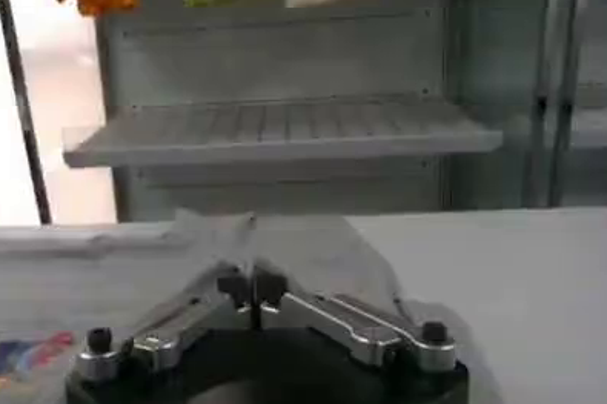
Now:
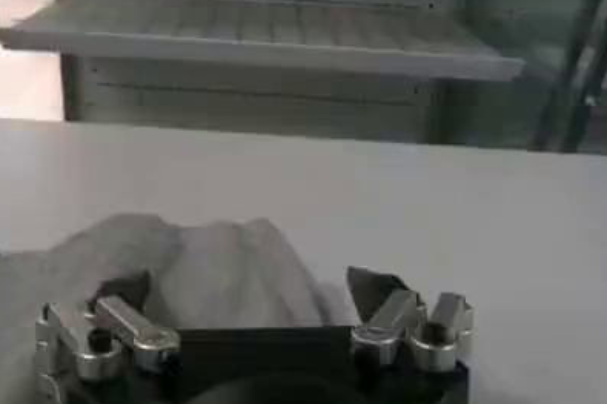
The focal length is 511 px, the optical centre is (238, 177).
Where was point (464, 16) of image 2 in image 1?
[455, 94]
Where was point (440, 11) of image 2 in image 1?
[434, 93]
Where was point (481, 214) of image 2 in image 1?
[415, 256]
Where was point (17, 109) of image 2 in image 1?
[76, 216]
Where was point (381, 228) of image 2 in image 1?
[344, 271]
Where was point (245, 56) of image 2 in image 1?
[265, 153]
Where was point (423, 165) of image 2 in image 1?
[382, 228]
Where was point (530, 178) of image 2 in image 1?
[459, 230]
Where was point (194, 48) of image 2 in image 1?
[223, 151]
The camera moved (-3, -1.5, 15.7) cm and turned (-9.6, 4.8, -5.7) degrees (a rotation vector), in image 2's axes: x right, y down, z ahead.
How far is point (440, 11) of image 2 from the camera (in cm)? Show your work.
In image 1: (434, 93)
Lens distortion: small
With the camera's turn undone = (434, 93) rotated by (9.6, -4.8, 5.7) degrees = (404, 24)
Shift in x = 404 - 440 = -36 px
Pixels from centre = 404 - 238 = 166 px
Depth = (focal length * move right - pixels from centre * move ahead) / shift = (511 * (-3) - 166 * 15.7) / (-36) = (-1533 - 2606.2) / (-36) = -4139.2 / (-36) = 115.0 cm
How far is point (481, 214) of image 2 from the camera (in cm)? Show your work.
In image 1: (415, 256)
Lens distortion: small
With the camera's turn undone = (415, 256) rotated by (9.6, -4.8, 5.7) degrees = (362, 183)
Shift in x = 362 - 481 = -119 px
Pixels from centre = 362 - 238 = 124 px
Depth = (focal length * move right - pixels from centre * move ahead) / shift = (511 * (-3) - 124 * 15.7) / (-119) = (-1533 - 1946.8) / (-119) = -3479.8 / (-119) = 29.2 cm
